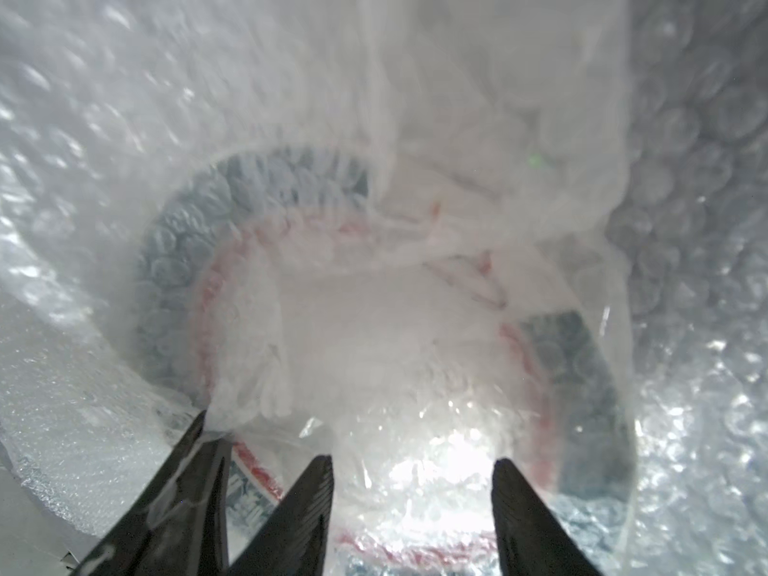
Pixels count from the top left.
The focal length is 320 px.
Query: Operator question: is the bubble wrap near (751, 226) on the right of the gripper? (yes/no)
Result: Yes
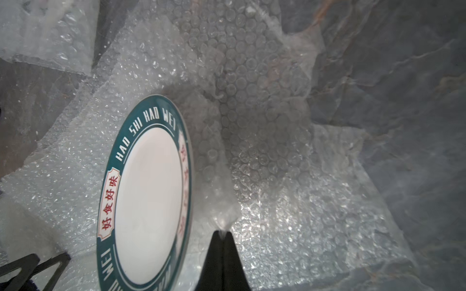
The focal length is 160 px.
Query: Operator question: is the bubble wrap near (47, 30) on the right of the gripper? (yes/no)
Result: No
